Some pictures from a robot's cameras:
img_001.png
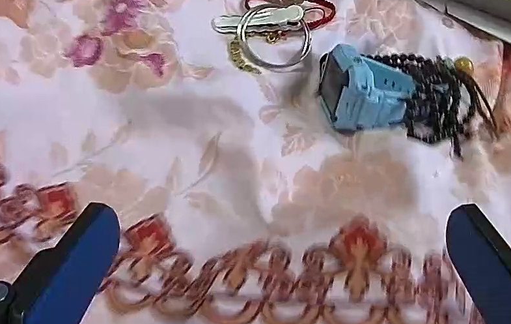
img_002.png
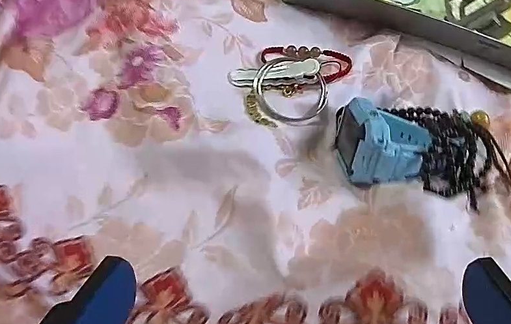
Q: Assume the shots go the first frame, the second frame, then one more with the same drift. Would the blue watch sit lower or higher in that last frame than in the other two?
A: lower
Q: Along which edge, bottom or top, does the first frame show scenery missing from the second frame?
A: bottom
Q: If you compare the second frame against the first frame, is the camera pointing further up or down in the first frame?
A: down
